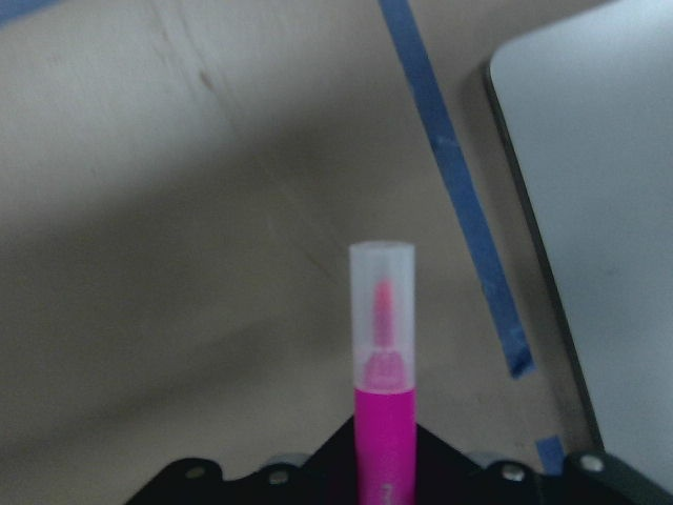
From where this photo was taken, how far away is the pen near <383, 363> (centimeters)? Number only.
13.2
the camera and the surface at <411, 464> more than 30 centimetres apart?
No.
What is the true 3D distance from the surface at <20, 421> to the pen near <383, 363> (centimeters)? Number only.
15.5
What's the as-the-crow-flies distance from the surface at <41, 87> to the surface at <282, 227> (centimeters)? Number only.
9.6
I'm wondering how far the surface at <423, 192> is from the surface at <582, 225>. (in centimeters) Number only.
5.5
How much distance lies between the surface at <212, 277> and the surface at <411, 464>, point to point (centimeters)? Number only.
9.5
Quick one: depth of the surface at <212, 277> (centimeters)? Number only.
17.9
